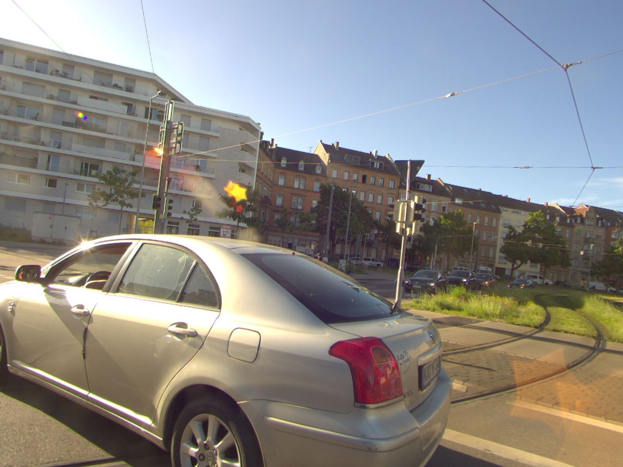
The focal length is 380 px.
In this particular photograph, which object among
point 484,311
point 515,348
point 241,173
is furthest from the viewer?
point 241,173

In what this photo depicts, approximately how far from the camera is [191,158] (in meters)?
51.4

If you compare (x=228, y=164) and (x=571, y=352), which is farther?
(x=228, y=164)

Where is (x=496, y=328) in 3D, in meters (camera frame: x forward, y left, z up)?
(10.52, -4.94, -2.46)

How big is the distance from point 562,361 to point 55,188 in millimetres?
55857

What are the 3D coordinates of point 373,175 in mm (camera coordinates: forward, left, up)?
(78221, -12395, 11261)

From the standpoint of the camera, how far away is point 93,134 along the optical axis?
47.0 metres

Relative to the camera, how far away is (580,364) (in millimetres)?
7184

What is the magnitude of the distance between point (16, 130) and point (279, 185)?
39.8m

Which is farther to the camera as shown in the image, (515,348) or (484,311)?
(484,311)

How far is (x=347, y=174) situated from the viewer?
250 feet

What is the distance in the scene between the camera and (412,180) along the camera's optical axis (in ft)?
36.9

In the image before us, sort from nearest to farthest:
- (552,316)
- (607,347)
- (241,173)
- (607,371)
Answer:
(607,371) < (607,347) < (552,316) < (241,173)

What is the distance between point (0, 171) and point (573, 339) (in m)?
55.4

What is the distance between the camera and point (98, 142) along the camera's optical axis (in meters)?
48.0

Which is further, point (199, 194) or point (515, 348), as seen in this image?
point (199, 194)

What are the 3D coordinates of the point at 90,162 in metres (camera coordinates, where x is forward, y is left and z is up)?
(46.70, 27.54, 8.56)

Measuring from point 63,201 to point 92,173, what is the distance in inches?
188

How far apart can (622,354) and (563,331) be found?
291 centimetres

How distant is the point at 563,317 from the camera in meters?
15.6

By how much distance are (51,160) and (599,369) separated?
55.0 meters

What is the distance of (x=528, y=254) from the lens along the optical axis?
68489 mm

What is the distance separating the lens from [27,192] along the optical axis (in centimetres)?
4483
